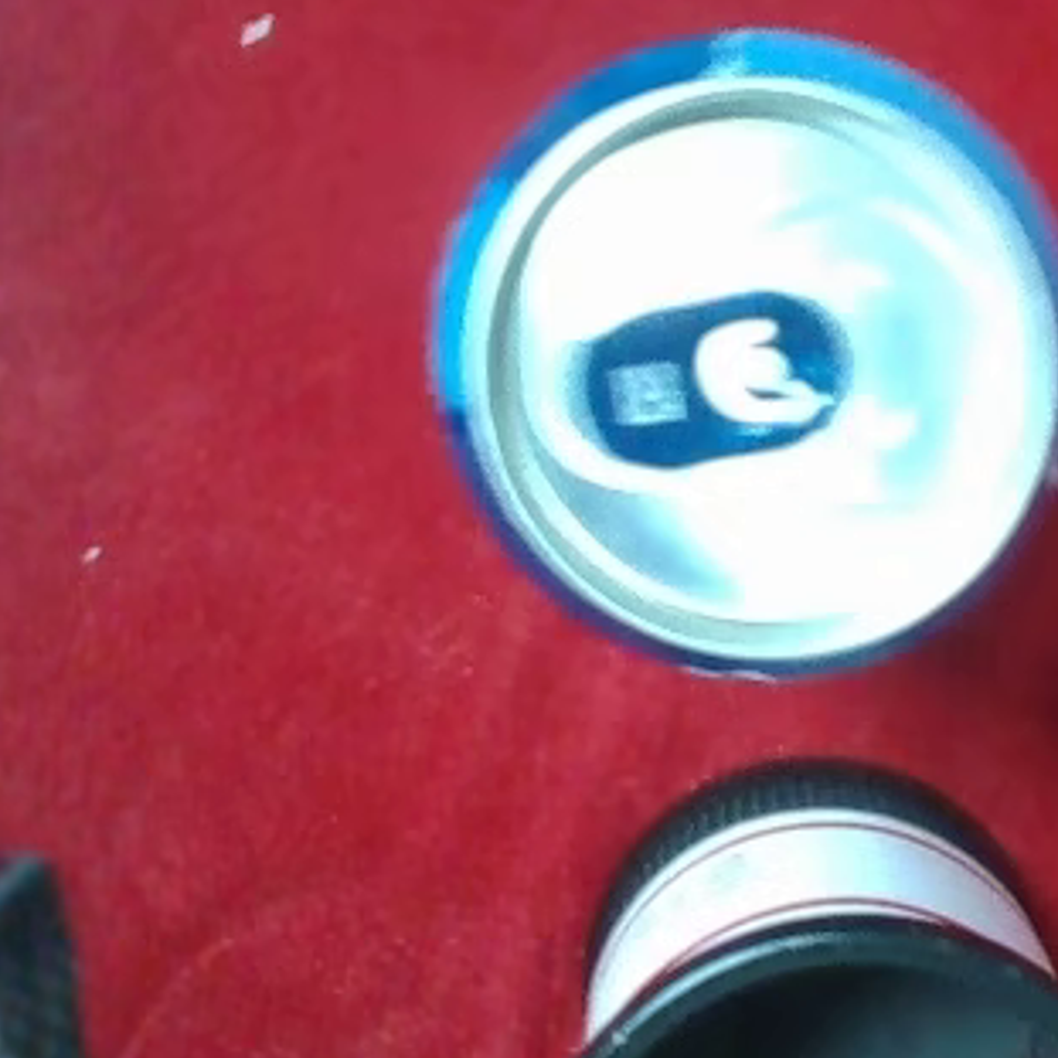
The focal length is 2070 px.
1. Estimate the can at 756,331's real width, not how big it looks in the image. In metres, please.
about 0.061 m
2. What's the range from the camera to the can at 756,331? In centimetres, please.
about 19.4 cm
